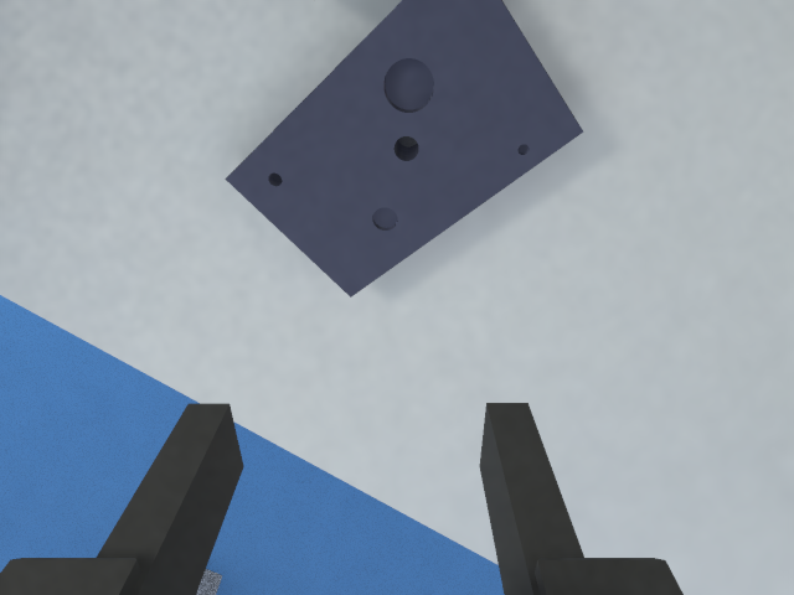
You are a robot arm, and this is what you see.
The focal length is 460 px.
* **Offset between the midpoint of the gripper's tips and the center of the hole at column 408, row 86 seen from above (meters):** 0.05 metres
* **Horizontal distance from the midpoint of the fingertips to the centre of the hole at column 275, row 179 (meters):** 0.08 metres
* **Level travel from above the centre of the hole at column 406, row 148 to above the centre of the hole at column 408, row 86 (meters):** 0.03 metres
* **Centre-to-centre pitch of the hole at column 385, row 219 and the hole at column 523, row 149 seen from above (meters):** 0.09 metres
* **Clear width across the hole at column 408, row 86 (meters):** 0.03 metres
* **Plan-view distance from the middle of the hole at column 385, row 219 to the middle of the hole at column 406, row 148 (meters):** 0.05 metres
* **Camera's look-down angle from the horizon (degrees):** 55 deg
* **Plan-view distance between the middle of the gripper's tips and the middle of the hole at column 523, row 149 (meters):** 0.07 metres
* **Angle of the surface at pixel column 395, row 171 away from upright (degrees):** 90 deg
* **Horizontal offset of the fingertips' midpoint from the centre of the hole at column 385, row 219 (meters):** 0.03 metres
